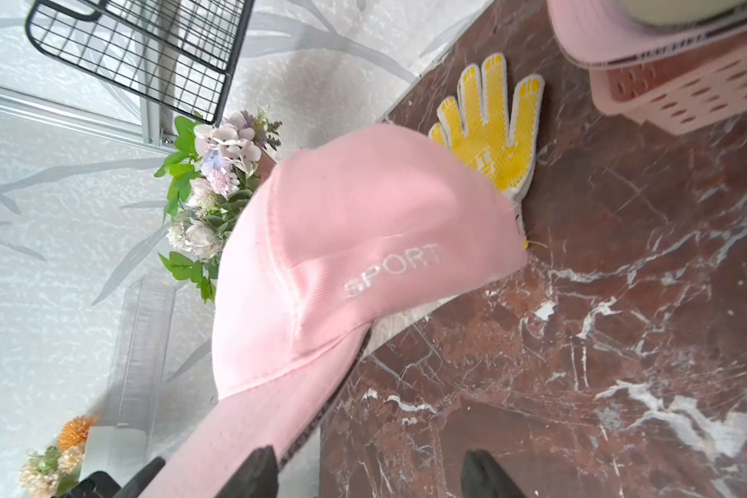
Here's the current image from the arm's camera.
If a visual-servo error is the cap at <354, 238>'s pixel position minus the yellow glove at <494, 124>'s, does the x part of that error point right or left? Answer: left
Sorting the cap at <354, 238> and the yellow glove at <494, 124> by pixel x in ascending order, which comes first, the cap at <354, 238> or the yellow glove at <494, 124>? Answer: the cap
